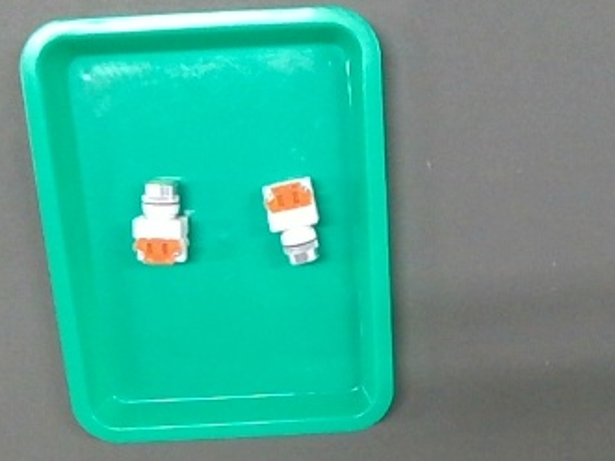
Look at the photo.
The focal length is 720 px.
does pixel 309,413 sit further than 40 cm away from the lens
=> yes
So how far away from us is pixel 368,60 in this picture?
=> 53.5 cm
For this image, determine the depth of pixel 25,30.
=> 57.3 cm
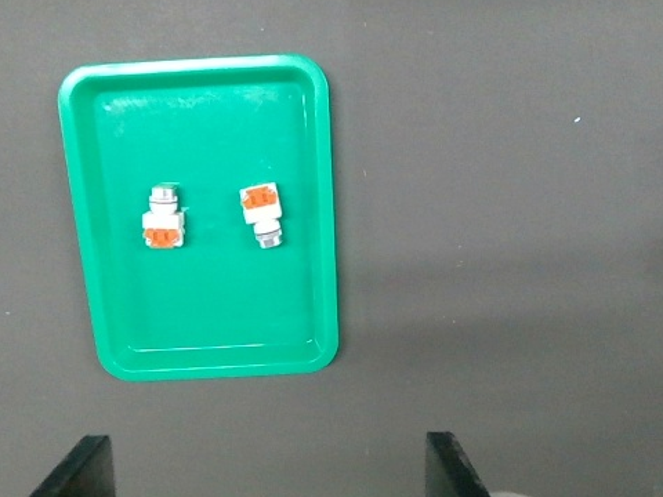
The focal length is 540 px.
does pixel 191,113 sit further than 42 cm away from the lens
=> yes
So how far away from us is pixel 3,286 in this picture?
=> 57.4 cm
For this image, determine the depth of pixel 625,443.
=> 66.0 cm
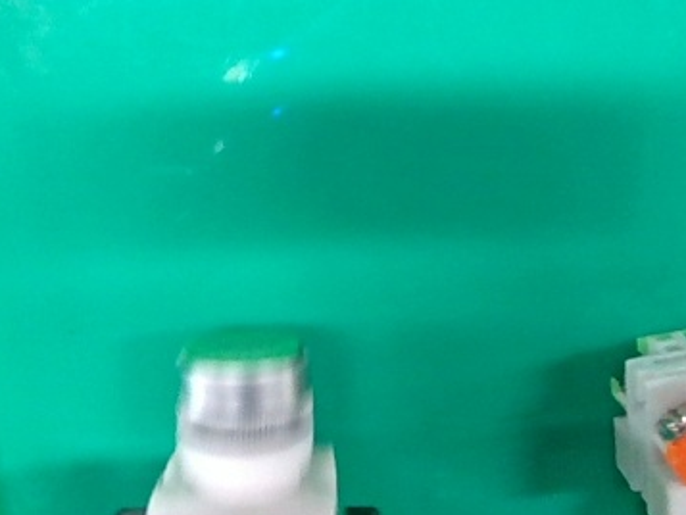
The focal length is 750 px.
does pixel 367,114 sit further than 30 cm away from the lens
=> no
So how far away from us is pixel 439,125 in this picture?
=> 15.5 cm
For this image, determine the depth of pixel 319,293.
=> 16.5 cm
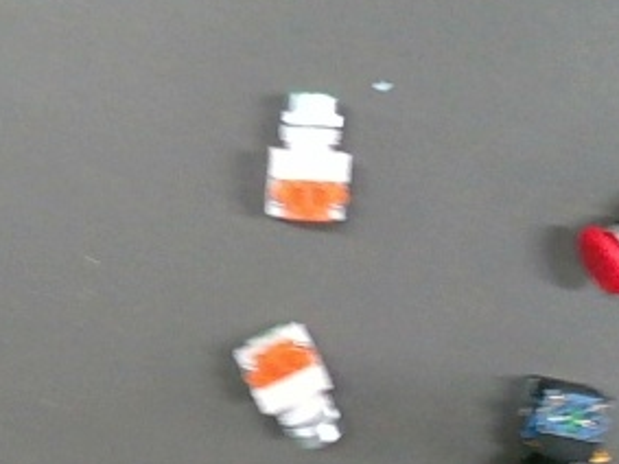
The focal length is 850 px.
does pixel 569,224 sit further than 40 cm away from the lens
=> yes
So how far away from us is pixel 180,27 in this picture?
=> 43.8 cm
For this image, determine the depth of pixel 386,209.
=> 46.2 cm
